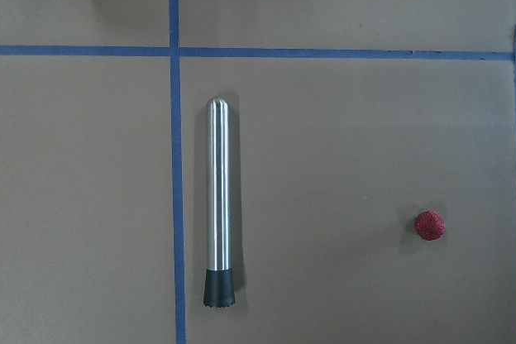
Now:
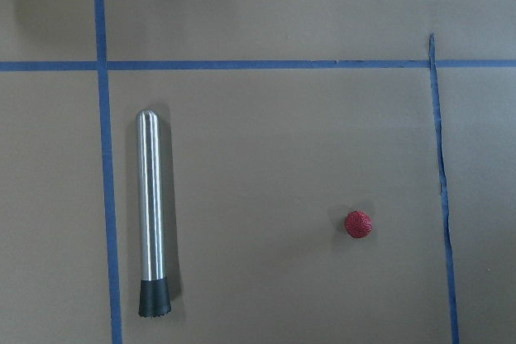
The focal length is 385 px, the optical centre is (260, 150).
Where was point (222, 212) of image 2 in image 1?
[287, 206]
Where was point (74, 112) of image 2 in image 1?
[146, 98]
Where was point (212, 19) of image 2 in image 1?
[284, 5]
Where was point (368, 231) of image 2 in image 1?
[441, 233]
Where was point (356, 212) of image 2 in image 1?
[429, 213]
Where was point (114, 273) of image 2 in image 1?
[180, 260]
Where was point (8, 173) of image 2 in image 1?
[82, 156]
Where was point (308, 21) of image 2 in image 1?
[384, 8]
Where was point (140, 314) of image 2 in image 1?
[205, 303]
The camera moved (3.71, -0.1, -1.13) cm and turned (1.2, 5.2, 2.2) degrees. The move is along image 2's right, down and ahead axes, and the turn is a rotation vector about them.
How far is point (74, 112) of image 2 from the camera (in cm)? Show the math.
Same point in image 1: (146, 98)
Lens distortion: small
Without the rotation = (146, 98) rotated by (-1.2, -5.2, -2.2) degrees = (105, 110)
Parallax in x = 105 - 74 = 31 px
Pixels from centre = 105 - 260 = -155 px
Depth = (focal length · move right - pixels from centre · move ahead) / parallax = (385 · 3.71 - (-155) · (-1.13)) / 31 = (1428.35 - 175.15) / 31 = 1253.2 / 31 = 40.4 cm
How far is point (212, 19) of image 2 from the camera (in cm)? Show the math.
Same point in image 1: (284, 5)
Lens distortion: small
Without the rotation = (284, 5) rotated by (-1.2, -5.2, -2.2) degrees = (244, 14)
Parallax in x = 244 - 212 = 32 px
Pixels from centre = 244 - 260 = -16 px
Depth = (focal length · move right - pixels from centre · move ahead) / parallax = (385 · 3.71 - (-16) · (-1.13)) / 32 = (1428.35 - 18.08) / 32 = 1410.27 / 32 = 44.1 cm
